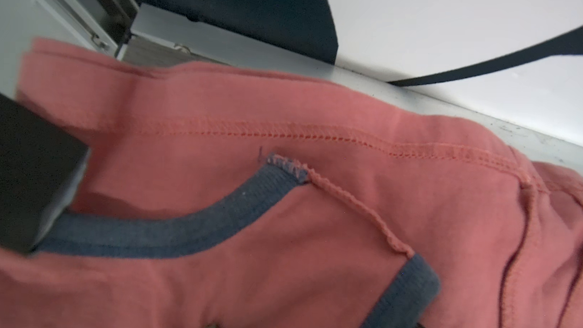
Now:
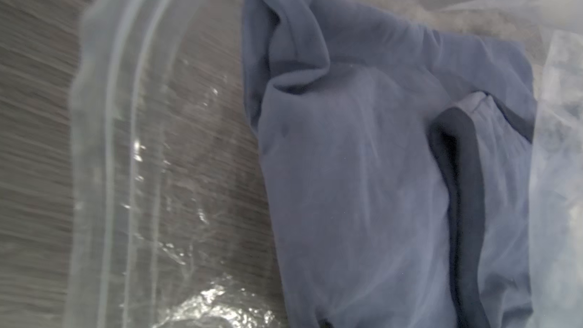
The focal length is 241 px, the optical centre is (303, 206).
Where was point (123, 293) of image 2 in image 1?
out of view
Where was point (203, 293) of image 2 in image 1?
out of view
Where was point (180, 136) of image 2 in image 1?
out of view
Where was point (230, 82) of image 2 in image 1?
out of view
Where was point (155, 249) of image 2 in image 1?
out of view
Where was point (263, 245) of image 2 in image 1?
out of view
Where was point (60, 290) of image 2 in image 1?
out of view
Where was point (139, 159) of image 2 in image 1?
out of view
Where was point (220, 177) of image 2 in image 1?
out of view
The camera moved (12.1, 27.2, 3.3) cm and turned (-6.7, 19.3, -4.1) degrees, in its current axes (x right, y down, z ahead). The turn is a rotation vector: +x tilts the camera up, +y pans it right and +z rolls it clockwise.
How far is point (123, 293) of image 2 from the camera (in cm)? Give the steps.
Same point in image 1: out of view, so can't triangulate
Depth by eye ≈ 10.3 cm
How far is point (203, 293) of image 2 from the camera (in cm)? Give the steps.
Same point in image 1: out of view, so can't triangulate
Depth by eye ≈ 11.6 cm
